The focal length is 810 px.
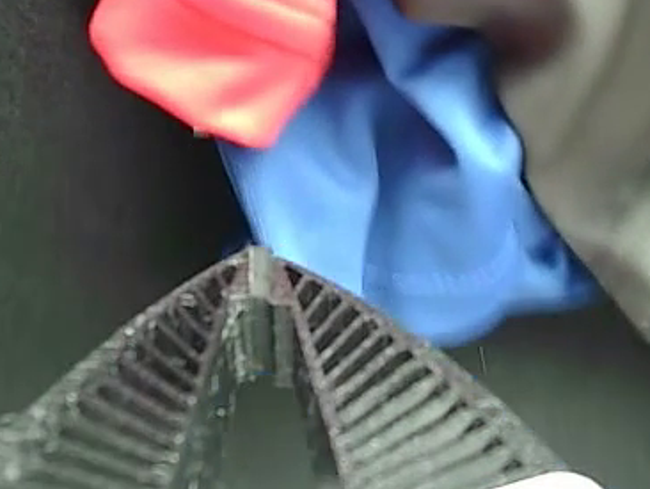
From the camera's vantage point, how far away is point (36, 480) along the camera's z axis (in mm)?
86

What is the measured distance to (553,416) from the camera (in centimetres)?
22.2

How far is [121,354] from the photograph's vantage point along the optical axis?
102 mm

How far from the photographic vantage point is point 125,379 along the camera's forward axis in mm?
99

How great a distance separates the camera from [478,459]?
0.292 ft

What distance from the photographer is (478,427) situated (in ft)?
0.30
